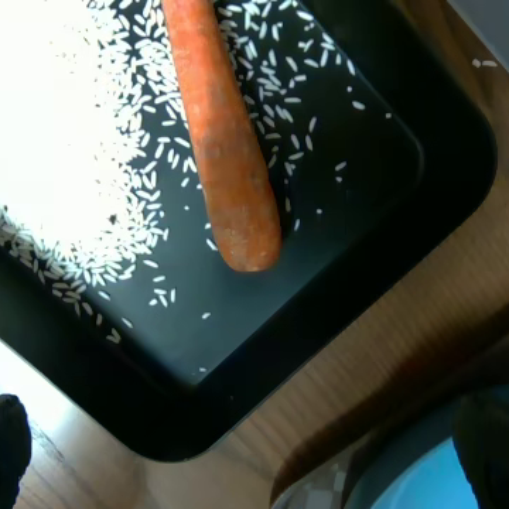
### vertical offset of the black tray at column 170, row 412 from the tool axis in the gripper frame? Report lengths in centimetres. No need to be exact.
9 down

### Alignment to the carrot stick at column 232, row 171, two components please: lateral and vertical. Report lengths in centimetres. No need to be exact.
0 left, 2 up

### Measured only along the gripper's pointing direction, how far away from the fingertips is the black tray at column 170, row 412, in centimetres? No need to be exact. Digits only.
9

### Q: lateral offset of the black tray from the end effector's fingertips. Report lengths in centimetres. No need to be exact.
3 left

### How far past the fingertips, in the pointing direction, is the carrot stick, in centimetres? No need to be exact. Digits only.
11

